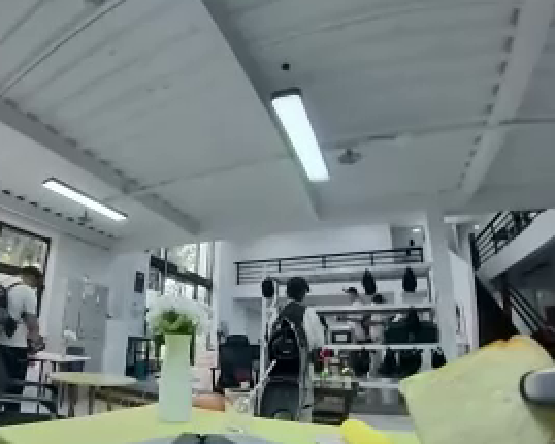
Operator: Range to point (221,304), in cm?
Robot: 590.6 cm
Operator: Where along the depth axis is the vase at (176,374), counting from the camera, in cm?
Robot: 70.4 cm
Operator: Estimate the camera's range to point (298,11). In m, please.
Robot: 1.881 m
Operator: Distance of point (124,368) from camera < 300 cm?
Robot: No
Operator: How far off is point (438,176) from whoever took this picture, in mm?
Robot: 3804 mm
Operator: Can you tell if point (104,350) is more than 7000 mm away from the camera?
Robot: No
